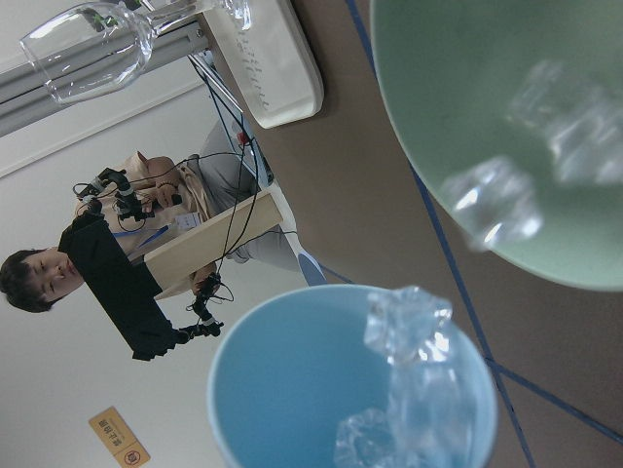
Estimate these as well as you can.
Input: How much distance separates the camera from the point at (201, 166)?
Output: 1.60 metres.
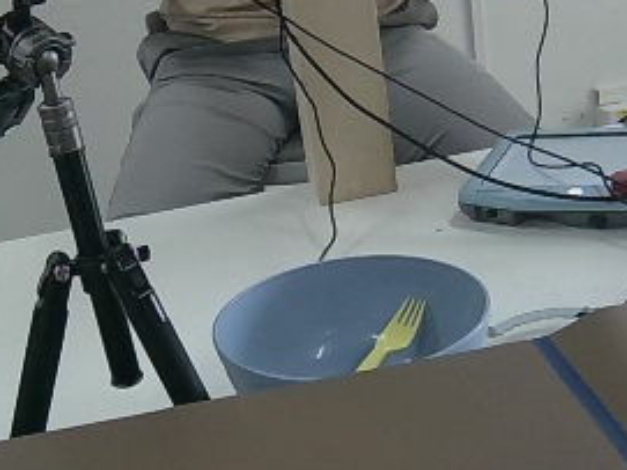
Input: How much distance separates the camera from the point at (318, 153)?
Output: 1.23 metres.
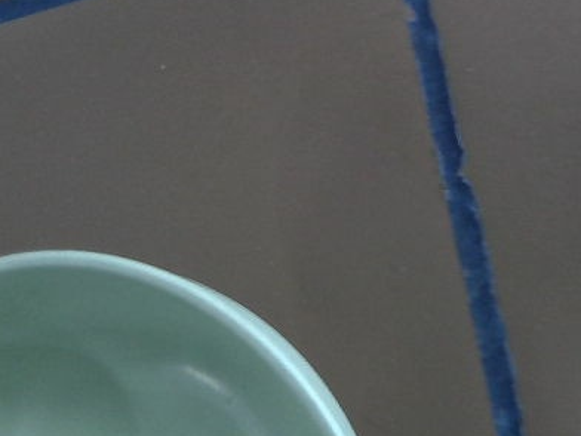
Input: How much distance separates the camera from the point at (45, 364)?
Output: 0.20 metres.
